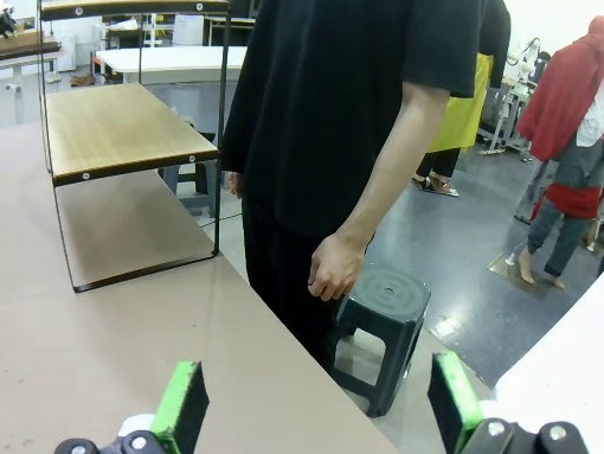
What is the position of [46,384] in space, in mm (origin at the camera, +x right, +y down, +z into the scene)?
(-264, 160, 363)

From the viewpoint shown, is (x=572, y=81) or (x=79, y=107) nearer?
(x=79, y=107)

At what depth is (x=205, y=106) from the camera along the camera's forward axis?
147.24 inches

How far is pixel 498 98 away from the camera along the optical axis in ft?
14.49

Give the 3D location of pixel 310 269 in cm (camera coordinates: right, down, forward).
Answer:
(1.6, 7.5, 74.5)

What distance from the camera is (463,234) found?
8.800 feet

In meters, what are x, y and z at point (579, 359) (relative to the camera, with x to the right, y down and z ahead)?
(0.407, 0.189, 0.508)

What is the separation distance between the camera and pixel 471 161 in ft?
13.22

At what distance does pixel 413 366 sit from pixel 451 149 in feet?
6.74

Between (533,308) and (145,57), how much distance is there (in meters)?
2.43

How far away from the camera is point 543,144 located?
200.7 cm

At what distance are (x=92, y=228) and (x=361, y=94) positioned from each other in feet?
1.51

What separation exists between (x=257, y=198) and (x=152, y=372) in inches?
17.46

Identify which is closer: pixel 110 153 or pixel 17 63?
pixel 110 153

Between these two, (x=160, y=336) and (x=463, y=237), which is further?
(x=463, y=237)

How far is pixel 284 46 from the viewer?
2.135 ft

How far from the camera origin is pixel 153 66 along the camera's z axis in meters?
1.70

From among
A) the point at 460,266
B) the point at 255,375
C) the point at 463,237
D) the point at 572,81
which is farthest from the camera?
the point at 463,237

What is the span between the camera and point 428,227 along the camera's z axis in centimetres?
267.1

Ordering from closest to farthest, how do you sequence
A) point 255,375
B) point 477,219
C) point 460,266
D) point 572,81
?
point 255,375 → point 572,81 → point 460,266 → point 477,219

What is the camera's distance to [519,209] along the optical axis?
10.037ft

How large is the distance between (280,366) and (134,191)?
46.5 centimetres

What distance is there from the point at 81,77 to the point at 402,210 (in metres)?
4.89
